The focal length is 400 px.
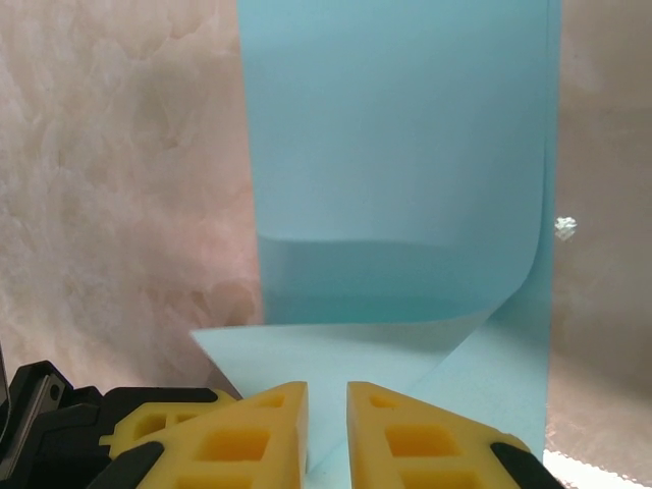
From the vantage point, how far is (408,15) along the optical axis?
0.364 feet

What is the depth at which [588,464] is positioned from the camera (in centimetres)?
10.0

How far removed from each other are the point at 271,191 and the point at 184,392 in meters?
0.081

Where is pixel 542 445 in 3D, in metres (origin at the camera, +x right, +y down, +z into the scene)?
(0.058, 0.052, 0.106)

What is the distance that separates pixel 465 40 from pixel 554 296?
0.070 meters

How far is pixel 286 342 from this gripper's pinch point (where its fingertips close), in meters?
0.061

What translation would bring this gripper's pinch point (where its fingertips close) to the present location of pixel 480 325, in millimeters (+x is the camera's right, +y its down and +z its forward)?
(42, -14, 18)

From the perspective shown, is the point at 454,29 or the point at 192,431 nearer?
the point at 192,431

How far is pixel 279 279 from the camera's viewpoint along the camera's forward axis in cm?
15.0

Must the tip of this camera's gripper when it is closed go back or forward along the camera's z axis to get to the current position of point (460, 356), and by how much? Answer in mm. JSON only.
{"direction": "forward", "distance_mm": 22}

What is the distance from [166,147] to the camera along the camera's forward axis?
0.584 feet

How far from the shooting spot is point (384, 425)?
70mm

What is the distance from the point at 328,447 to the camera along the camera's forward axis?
5.75 inches

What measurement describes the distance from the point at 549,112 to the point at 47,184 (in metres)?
0.278

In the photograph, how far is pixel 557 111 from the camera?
0.309 ft

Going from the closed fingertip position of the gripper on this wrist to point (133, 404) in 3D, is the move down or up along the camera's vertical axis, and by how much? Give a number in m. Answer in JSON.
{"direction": "down", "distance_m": 0.020}

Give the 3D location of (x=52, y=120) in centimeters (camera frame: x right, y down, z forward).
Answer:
(-16.3, -7.6, 23.6)

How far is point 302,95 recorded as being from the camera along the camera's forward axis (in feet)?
0.439

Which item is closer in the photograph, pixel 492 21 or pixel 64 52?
pixel 492 21

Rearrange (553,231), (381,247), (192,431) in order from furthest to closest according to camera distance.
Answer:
(381,247) > (553,231) > (192,431)

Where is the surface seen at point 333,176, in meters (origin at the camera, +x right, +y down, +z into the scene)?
(0.002, -0.024, 0.131)

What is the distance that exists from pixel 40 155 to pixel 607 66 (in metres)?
0.295

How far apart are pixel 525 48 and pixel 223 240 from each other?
0.122 m

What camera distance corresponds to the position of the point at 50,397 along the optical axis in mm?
144

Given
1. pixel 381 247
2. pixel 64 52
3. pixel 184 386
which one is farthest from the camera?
pixel 64 52

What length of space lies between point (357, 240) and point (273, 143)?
48 mm

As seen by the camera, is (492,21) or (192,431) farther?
(492,21)
